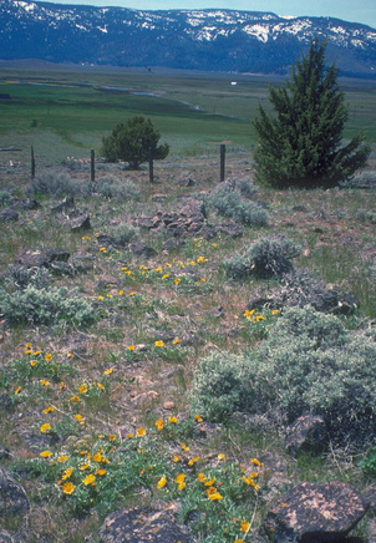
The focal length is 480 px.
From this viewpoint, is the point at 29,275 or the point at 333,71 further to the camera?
the point at 333,71

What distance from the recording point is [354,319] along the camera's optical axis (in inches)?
257

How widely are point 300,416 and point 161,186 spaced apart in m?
18.8

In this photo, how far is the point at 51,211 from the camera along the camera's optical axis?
46.5ft

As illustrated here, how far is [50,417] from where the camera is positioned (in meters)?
4.55

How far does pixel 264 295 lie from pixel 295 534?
176 inches

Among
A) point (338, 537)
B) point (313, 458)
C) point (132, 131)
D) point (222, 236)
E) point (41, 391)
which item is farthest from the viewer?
point (132, 131)

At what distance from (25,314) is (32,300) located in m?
0.22

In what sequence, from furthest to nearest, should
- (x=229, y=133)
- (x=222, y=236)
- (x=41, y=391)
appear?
1. (x=229, y=133)
2. (x=222, y=236)
3. (x=41, y=391)

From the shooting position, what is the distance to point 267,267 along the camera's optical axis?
8.32 m

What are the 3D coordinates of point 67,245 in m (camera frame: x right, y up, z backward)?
(-2.59, 0.54, -10.38)

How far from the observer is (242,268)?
837 cm

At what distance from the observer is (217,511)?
326 centimetres

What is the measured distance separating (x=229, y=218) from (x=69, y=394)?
9009mm

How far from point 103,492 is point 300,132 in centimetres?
1822

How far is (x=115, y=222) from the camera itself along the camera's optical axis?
12471mm

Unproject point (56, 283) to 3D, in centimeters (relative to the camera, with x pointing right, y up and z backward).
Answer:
(-226, -21, -824)

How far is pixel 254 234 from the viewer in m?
11.4

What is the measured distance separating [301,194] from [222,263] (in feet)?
31.7

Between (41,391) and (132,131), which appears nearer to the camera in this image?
(41,391)

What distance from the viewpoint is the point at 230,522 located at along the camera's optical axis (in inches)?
123

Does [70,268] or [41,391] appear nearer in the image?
[41,391]

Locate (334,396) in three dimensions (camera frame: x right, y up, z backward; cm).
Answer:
(125, -107, -404)
